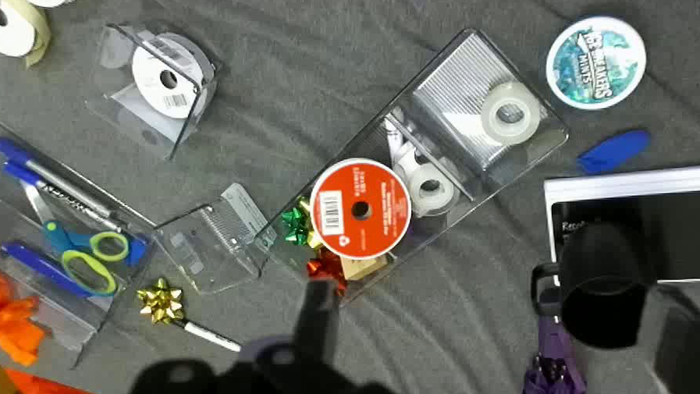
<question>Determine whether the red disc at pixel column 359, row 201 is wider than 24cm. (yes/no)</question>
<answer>no</answer>
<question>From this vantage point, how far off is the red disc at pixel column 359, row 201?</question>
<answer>About 57cm from the camera.</answer>
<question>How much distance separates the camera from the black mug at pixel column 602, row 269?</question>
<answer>Estimated at 49cm.</answer>
